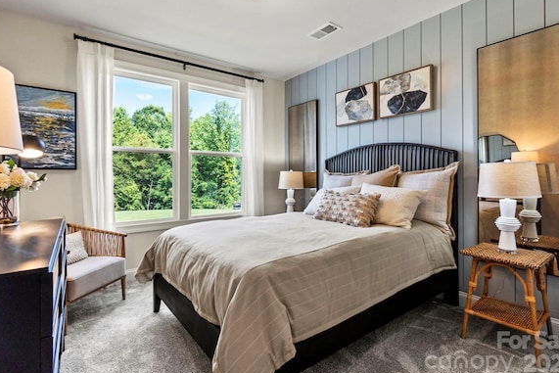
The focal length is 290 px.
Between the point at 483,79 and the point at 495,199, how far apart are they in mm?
1035

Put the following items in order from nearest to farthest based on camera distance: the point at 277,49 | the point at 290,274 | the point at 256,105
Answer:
the point at 290,274
the point at 277,49
the point at 256,105

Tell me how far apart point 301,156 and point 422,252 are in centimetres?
252

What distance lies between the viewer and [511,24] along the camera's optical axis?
7.49 ft

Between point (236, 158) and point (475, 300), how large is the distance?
132 inches

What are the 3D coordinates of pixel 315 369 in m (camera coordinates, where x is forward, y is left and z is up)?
(1.77, -0.22, -1.11)

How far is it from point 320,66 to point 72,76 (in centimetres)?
301

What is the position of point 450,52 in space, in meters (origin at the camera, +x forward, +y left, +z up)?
(2.68, -1.63, 1.28)

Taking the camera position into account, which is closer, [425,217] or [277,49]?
[425,217]

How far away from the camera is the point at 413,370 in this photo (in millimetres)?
1745

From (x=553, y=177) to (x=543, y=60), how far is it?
0.89 m

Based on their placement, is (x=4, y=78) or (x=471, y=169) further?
(x=471, y=169)

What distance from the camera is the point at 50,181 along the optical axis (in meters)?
3.00

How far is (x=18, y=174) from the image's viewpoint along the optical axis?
181 centimetres

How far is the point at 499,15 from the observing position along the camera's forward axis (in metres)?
2.34

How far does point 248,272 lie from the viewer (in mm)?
1434

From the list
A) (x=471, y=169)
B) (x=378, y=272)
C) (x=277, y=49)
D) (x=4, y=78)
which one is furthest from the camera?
(x=277, y=49)

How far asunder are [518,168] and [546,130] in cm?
60

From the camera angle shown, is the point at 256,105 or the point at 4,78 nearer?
the point at 4,78

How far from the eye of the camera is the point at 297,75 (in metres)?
4.49

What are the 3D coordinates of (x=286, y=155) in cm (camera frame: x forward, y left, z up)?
(478, -12, 52)

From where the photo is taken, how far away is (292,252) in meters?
1.71

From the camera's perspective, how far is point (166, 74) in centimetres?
365
